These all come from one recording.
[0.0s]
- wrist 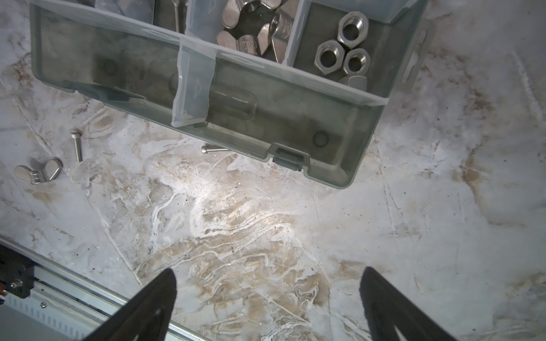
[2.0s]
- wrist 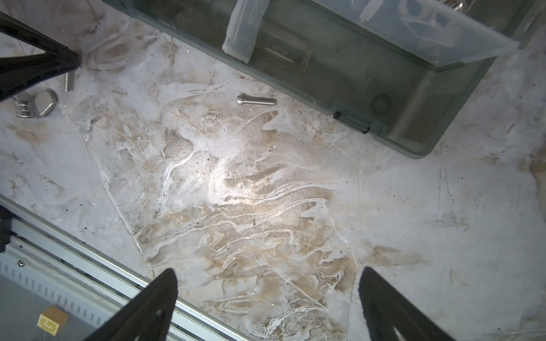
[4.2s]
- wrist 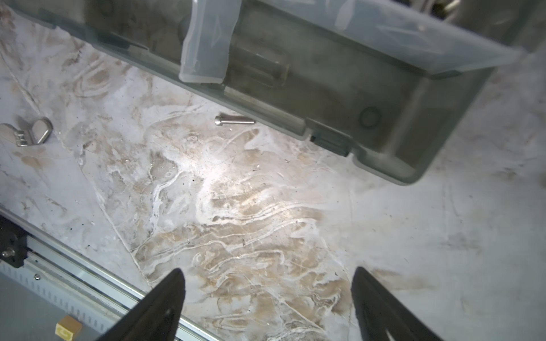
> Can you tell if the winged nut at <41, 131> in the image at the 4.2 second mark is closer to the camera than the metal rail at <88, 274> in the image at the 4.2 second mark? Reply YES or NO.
YES
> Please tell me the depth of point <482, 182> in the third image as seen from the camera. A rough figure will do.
Depth: 6 inches.
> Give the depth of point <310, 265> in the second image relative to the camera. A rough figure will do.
Point <310, 265> in the second image sits about 9 inches away.
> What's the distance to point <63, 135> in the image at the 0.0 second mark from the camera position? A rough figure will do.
Looks like 10 inches.
